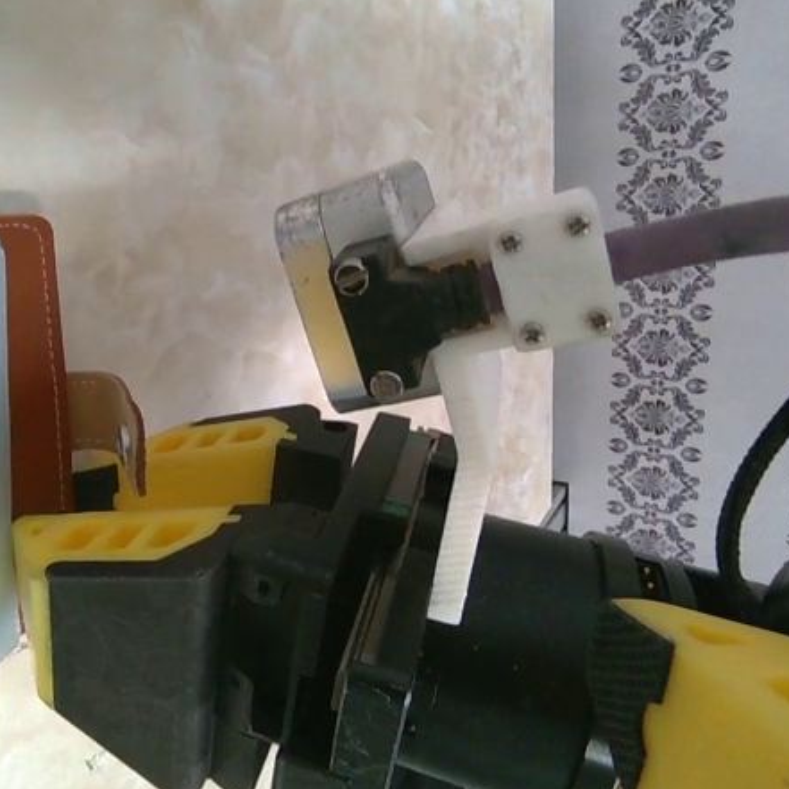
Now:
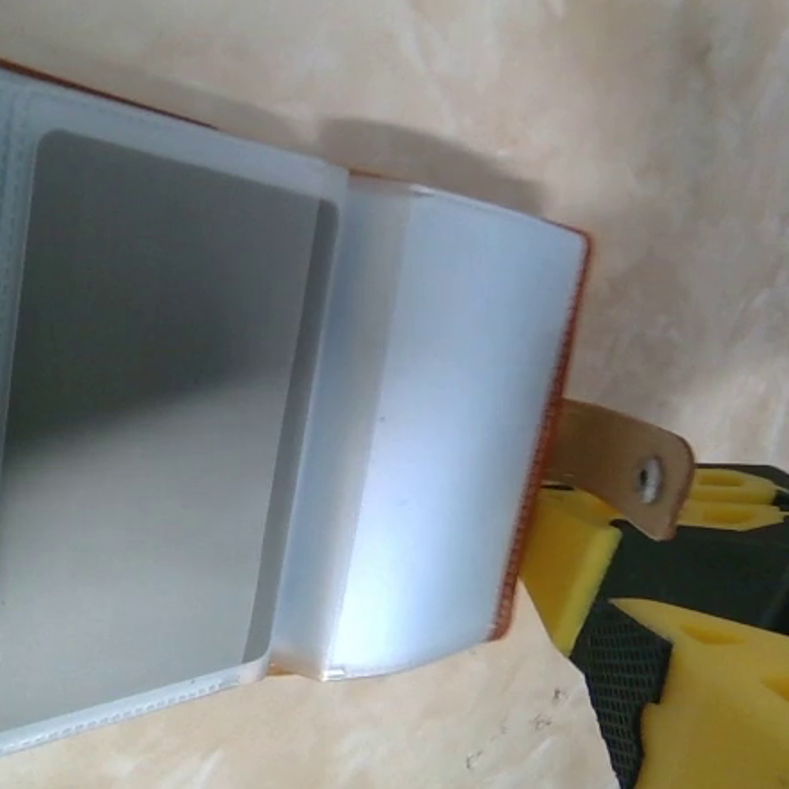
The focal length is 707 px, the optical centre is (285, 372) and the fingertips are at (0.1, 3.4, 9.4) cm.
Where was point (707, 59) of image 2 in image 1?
[201, 4]
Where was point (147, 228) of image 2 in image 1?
out of view
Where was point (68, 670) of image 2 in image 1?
out of view
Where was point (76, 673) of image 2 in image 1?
out of view
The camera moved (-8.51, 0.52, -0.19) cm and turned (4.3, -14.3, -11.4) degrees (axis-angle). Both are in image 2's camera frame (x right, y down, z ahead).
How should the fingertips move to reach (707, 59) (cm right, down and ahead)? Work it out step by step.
Match in image 1: (201, 4)
Lens distortion: small
With the camera's turn undone = (201, 4) rotated by (-4.3, 14.3, 11.4) degrees = (445, 73)
Parallax in x = 445 - 707 = -262 px
Pixels from centre = 445 - 285 = 160 px
Depth = (focal length × move right - pixels from centre × move ahead) / parallax = (707 × (-8.51) - 160 × (-0.19)) / (-262) = (-6016.57 - (-30.4)) / (-262) = -5986.17 / (-262) = 22.8 cm
Right of the camera ≈ 13.8 cm
Down from the camera ≈ -10.3 cm
From the fingertips = (right, down, depth) - fingertips = (13.8, -10.3, 22.8) - (0.1, 3.4, 9.4) = (13.7, -13.7, 13.4) cm
Would closing now pinch that exact spot? no
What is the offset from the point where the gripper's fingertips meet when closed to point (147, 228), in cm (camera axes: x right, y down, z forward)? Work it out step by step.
Match in image 1: out of view, so can't triangulate
Depth ≈ 10.0 cm
Right of the camera = (x - centre x) × depth / focal length = (147 - 285) × 10.0 / 707 = -2.0 cm
Down from the camera = (y - centre y) × depth / focal length = (228 - 372) × 10.0 / 707 = -2.0 cm
From the fingertips = (right, down, depth) - fingertips = (-2.0, -2.0, 10.0) - (0.1, 3.4, 9.4) = (-2.1, -5.4, 0.6) cm
Would closing now pinch that exact spot? no
